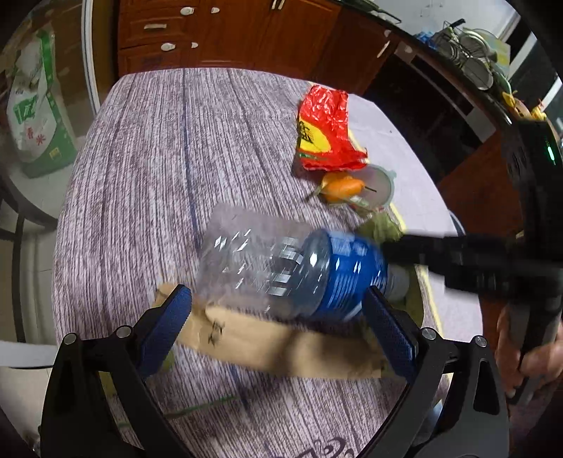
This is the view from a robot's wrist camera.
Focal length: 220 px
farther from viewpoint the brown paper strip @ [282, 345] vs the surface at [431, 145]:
surface at [431, 145]
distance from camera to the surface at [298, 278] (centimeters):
12.6
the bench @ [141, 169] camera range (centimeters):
17.1
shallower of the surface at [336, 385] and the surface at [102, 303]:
surface at [102, 303]
